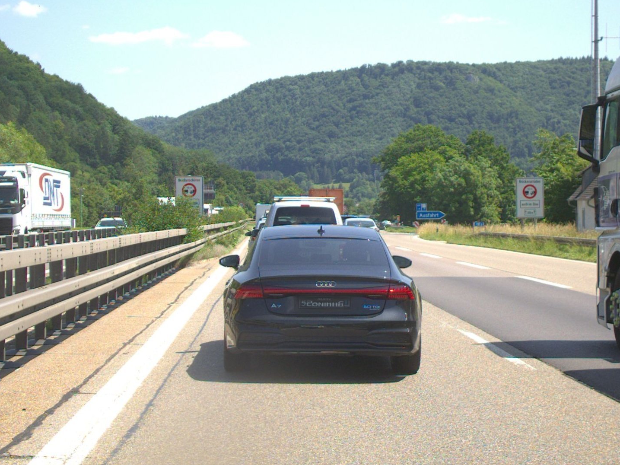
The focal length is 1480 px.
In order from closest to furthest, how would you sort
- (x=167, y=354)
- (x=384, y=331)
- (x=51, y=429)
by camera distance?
(x=51, y=429)
(x=384, y=331)
(x=167, y=354)

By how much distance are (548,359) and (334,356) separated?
12.5ft

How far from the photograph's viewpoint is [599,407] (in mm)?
11956

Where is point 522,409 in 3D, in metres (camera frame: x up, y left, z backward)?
(-1.40, -1.69, -11.85)

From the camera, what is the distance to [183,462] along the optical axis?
9077 millimetres

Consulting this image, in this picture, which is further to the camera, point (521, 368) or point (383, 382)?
point (521, 368)

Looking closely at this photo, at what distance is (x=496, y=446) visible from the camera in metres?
9.88

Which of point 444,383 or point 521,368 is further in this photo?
point 521,368

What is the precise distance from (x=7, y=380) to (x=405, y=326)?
11.9 ft

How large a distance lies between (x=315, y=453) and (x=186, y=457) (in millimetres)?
896

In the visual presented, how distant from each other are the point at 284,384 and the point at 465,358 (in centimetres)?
329

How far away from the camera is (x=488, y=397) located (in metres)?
12.5

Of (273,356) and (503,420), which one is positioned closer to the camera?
(503,420)

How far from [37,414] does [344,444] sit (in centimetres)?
261

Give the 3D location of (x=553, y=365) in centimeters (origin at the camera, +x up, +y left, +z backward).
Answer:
(-135, -249, -1518)

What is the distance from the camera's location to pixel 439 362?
1543 cm

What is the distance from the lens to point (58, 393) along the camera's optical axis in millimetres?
12435

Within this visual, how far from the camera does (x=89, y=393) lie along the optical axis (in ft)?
40.8

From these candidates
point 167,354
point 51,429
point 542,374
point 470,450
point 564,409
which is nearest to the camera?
point 470,450

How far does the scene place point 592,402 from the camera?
40.4ft

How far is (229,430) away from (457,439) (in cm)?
162

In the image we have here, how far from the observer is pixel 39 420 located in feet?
35.7

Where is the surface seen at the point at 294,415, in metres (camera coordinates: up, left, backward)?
(-1.36, 0.11, -11.03)
